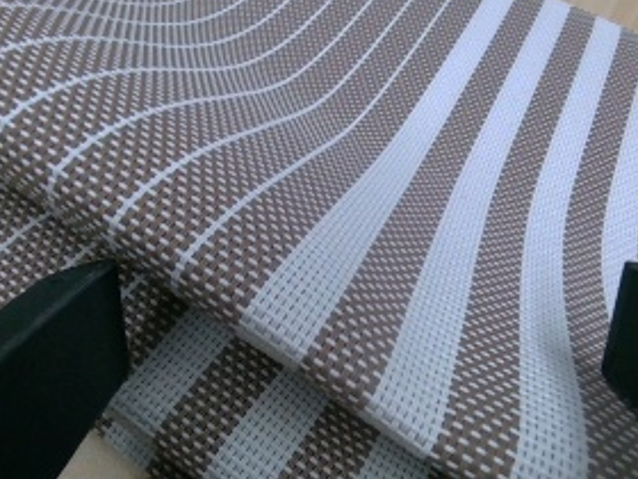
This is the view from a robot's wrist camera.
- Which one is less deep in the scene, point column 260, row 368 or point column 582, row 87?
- Point column 260, row 368 is closer.
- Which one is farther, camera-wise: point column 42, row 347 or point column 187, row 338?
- The more distant is point column 187, row 338.
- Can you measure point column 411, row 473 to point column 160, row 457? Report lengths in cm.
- ~4.8 centimetres
